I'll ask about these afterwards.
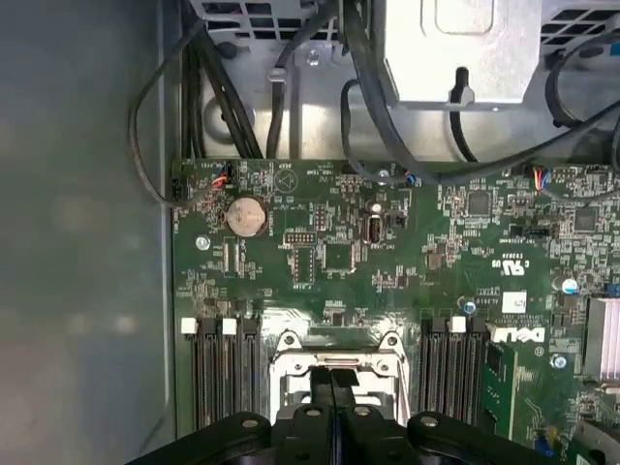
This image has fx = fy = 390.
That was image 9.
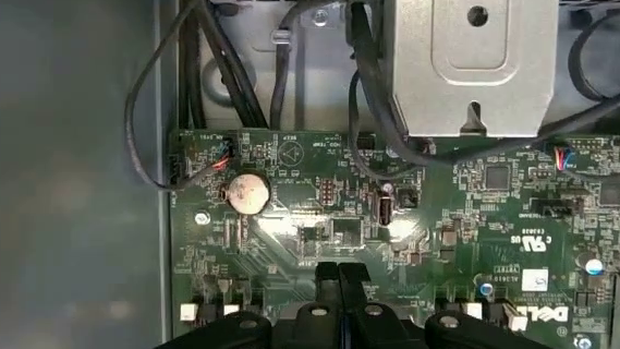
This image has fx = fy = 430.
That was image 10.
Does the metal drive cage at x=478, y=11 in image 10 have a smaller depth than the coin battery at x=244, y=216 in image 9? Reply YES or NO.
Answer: YES
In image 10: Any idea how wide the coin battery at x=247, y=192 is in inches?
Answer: 0.8 inches
